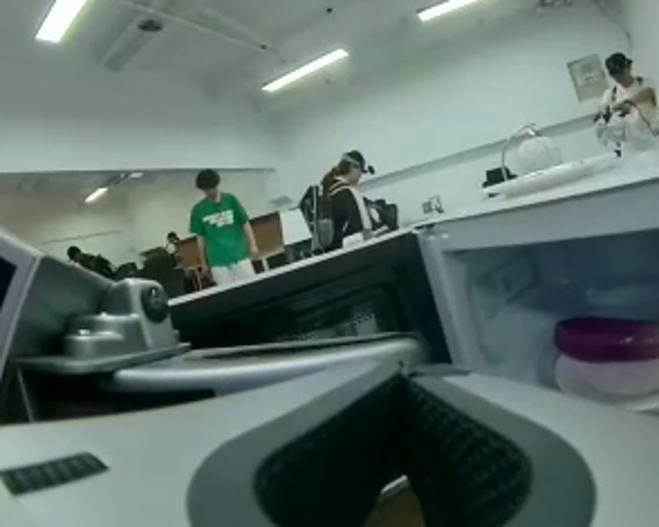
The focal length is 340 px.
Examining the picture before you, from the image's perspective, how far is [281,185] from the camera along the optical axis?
533.7 centimetres

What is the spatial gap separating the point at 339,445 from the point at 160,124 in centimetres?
472.3

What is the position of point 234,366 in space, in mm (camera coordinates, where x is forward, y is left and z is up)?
(105, 29, -32)

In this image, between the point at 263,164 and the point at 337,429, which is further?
the point at 263,164

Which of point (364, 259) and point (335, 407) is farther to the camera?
point (364, 259)

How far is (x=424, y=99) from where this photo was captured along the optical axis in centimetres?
403.0

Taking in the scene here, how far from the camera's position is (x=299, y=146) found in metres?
5.08

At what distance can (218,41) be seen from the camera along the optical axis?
136.83 inches

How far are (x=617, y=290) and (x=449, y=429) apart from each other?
0.49 meters

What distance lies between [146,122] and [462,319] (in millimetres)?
4556

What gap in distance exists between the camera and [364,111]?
445.9 cm

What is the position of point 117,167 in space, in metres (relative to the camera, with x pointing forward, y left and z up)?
(3.574, 2.440, 0.978)

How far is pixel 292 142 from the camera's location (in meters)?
5.10

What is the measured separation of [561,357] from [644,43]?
4.46 metres

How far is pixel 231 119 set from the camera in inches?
184.26

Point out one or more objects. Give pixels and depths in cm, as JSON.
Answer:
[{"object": "eggplant", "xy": [639, 344], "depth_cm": 23.5}]

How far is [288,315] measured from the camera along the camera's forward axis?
0.30 metres

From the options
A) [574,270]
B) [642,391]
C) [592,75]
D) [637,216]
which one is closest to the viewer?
[637,216]
